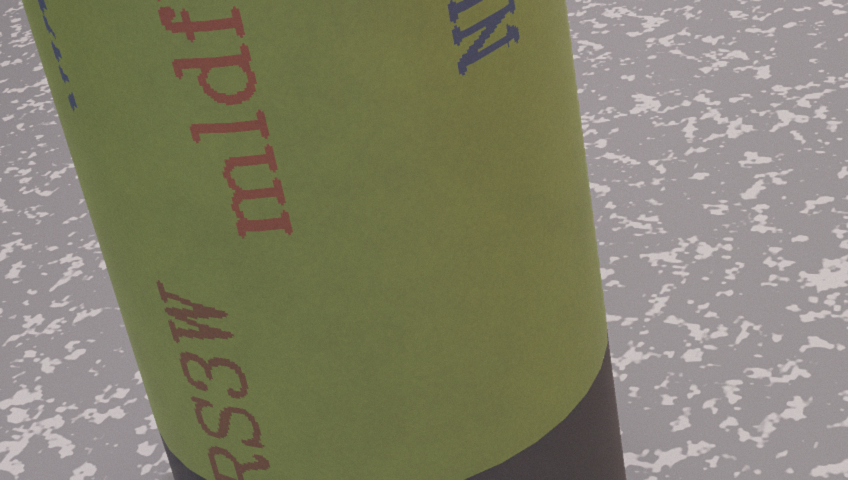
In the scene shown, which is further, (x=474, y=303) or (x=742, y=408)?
(x=742, y=408)

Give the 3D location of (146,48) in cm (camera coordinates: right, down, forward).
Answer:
(-3.4, -2.4, 19.7)

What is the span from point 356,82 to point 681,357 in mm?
139

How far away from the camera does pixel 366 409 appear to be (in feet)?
0.73

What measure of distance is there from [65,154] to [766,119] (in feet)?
0.63

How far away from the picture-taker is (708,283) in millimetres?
336

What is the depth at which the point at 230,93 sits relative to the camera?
197mm

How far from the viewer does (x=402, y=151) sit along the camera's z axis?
20.4 cm

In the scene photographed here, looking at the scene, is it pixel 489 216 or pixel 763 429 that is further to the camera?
pixel 763 429

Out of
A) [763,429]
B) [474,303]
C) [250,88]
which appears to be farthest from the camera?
[763,429]

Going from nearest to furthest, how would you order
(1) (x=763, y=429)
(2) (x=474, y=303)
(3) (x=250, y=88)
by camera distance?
(3) (x=250, y=88)
(2) (x=474, y=303)
(1) (x=763, y=429)

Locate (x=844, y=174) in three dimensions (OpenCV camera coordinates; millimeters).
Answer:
(97, -15, 364)

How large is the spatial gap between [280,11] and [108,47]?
24 mm

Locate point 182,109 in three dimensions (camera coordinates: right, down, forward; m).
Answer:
(-0.030, -0.016, 0.200)

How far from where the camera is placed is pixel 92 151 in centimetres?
21.6

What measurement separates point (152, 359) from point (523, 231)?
59 millimetres

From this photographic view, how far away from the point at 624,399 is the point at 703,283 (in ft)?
0.14

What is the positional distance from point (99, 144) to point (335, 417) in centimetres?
5.0

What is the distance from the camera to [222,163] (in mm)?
203

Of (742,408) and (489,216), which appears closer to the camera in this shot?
(489,216)

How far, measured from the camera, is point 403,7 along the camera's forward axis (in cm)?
19.5

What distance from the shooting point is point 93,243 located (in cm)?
39.5

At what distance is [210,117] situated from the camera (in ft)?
0.66
